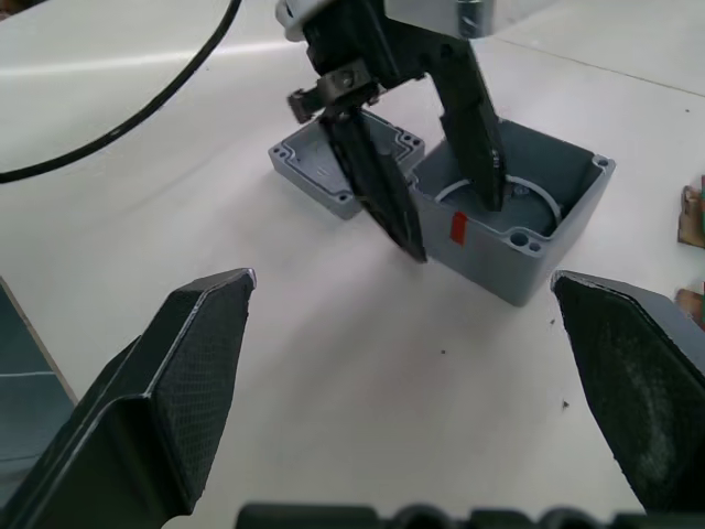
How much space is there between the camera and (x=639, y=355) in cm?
7.1

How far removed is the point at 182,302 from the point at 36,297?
0.23 m

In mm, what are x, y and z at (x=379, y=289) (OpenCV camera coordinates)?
(14, 14, 221)

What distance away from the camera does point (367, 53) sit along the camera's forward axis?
0.505 feet

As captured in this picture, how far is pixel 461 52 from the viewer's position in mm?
161

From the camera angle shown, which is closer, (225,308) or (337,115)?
(225,308)

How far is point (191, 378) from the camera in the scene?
70 mm

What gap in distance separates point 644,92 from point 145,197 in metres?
0.36

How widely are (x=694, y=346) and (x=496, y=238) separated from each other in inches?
4.85

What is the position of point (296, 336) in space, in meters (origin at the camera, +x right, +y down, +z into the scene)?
(-0.027, 0.037, 0.212)

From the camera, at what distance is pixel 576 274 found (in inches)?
3.90

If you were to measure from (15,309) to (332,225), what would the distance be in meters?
0.19

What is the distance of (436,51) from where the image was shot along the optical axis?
0.16 m

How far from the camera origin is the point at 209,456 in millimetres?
71

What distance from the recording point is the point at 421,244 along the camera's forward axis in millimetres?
206

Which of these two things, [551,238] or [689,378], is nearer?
[689,378]

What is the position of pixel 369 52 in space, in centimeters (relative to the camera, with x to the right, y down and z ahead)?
(0.6, -7.5, 15.3)

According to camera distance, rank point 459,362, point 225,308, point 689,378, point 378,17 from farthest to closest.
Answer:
point 459,362 → point 378,17 → point 225,308 → point 689,378

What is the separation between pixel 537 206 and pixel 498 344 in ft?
0.28

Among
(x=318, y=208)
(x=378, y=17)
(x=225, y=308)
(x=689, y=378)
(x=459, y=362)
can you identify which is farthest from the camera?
(x=318, y=208)

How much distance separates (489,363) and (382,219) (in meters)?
0.08

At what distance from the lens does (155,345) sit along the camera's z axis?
0.07m

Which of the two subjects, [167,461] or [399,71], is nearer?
[167,461]
